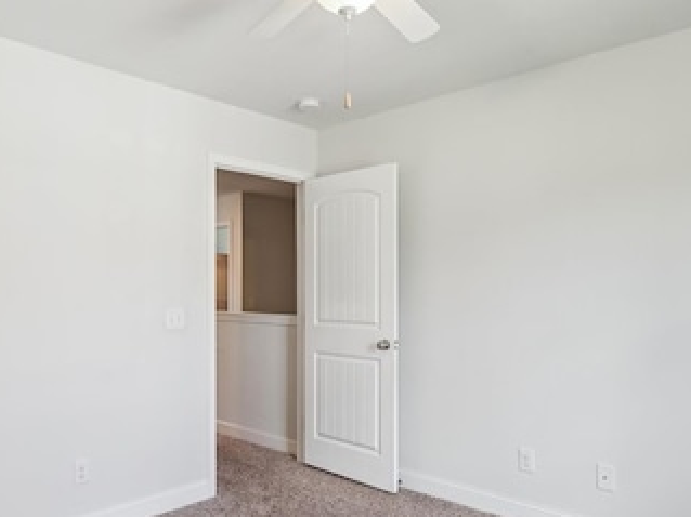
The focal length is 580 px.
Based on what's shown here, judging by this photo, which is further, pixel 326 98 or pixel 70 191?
pixel 326 98

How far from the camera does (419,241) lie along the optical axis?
354cm

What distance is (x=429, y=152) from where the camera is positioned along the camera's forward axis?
351 centimetres

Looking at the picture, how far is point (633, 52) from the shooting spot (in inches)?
110

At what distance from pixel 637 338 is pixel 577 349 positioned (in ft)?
0.91

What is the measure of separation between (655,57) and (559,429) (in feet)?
5.86

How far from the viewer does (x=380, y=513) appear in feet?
10.1

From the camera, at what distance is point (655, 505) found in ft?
8.55

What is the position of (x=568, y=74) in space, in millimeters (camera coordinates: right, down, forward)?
(1089, -896, 2982)

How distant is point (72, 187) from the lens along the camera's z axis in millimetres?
2789

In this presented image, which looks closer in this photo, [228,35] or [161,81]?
[228,35]

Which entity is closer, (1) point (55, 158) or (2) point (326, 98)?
(1) point (55, 158)

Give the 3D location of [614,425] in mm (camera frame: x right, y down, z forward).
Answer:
(1245, 787, 2744)

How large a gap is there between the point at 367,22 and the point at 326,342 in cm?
204

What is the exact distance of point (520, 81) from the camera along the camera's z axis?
3.14 m

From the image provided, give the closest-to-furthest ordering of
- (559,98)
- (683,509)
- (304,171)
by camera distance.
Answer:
(683,509) < (559,98) < (304,171)

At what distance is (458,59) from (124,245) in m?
1.92

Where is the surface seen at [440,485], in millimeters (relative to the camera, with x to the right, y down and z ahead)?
(542, 1321, 3327)

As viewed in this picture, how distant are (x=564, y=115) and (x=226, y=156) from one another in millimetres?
1876

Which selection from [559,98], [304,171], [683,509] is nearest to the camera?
[683,509]

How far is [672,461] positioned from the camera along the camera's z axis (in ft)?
8.46

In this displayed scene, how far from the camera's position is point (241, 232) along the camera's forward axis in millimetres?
5836

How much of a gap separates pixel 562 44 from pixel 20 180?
255 cm
